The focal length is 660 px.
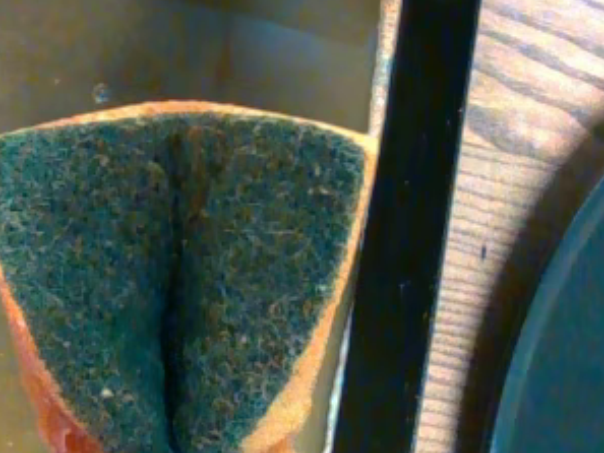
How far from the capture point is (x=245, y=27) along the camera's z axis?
0.208m

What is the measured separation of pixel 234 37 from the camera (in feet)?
0.678

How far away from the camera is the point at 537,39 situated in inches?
9.91

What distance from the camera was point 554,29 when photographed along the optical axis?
0.254 metres

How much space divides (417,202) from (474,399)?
0.254 ft

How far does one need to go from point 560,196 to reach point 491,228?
0.098 ft

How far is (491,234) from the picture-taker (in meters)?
0.239

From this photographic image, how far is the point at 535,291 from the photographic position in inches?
8.70

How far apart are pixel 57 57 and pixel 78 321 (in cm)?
13.2

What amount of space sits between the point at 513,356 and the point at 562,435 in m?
0.041

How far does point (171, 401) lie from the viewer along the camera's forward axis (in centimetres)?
8.2

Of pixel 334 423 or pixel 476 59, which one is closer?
pixel 334 423

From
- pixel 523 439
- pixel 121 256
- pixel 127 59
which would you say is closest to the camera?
pixel 121 256

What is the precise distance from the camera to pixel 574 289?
241mm

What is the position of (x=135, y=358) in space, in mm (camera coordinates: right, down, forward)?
(-21, 17, 81)

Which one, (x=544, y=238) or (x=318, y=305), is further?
(x=544, y=238)

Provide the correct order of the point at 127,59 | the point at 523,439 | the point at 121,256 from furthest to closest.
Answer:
1. the point at 523,439
2. the point at 127,59
3. the point at 121,256

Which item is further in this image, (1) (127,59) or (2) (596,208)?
(2) (596,208)

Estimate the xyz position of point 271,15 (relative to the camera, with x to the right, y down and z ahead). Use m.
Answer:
(-0.010, -0.066, 0.211)

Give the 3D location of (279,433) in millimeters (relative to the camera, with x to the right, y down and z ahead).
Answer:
(-3, 27, 87)

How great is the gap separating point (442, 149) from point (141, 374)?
130mm

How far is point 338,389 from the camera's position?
8.15 inches
